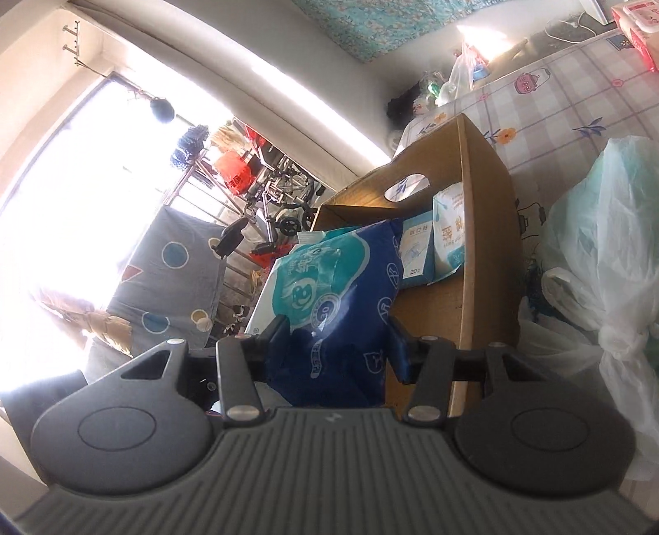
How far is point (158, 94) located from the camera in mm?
2264

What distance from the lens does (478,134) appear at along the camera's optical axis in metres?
0.322

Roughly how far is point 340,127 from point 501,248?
1575 millimetres

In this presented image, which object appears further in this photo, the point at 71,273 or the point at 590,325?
the point at 71,273

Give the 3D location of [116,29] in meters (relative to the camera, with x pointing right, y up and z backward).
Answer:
(-1.310, 1.331, -1.129)

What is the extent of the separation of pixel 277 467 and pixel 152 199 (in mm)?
2900

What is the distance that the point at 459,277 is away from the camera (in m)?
0.362

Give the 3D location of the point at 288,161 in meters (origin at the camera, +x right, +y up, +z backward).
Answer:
(-0.307, 0.611, -2.042)

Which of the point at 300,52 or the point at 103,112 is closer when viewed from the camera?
the point at 300,52

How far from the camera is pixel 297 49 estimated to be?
4.948 ft

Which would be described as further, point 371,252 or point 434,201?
point 434,201

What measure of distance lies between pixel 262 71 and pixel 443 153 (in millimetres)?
1451

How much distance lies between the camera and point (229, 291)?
8.081 feet

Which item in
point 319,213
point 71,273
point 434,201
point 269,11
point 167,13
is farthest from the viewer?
point 71,273

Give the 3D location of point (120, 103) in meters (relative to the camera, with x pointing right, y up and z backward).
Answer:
(-2.144, 1.480, -2.294)

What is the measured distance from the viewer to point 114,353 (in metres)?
1.765

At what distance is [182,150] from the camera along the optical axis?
83.04 inches

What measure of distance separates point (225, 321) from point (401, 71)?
7.535ft

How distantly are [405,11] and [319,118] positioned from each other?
85.9cm

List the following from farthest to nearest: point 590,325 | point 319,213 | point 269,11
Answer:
point 269,11, point 319,213, point 590,325

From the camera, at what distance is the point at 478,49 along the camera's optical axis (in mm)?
1411

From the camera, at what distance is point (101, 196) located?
2.124 meters

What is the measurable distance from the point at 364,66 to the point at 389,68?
0.164 meters
